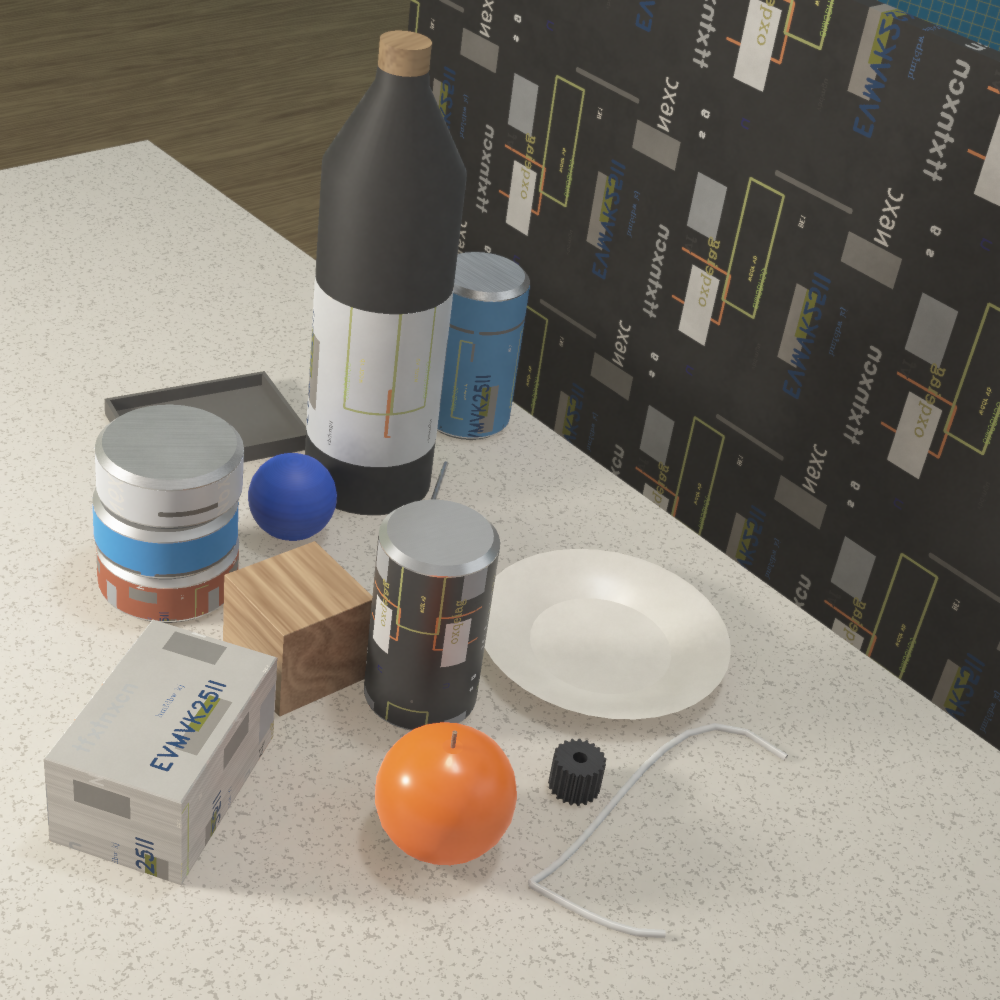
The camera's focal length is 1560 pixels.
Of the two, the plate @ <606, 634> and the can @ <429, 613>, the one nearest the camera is the can.
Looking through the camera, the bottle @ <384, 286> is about 94.5 cm away.
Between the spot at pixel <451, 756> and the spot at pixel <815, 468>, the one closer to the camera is the spot at pixel <451, 756>.
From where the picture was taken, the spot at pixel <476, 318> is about 107.0 cm away.
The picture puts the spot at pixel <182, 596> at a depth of 92.3 cm.
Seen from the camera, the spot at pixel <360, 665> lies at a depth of 90.9 cm.
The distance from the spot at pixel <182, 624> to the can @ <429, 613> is 18.7 cm.
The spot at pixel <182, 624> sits 93.8 cm from the camera.
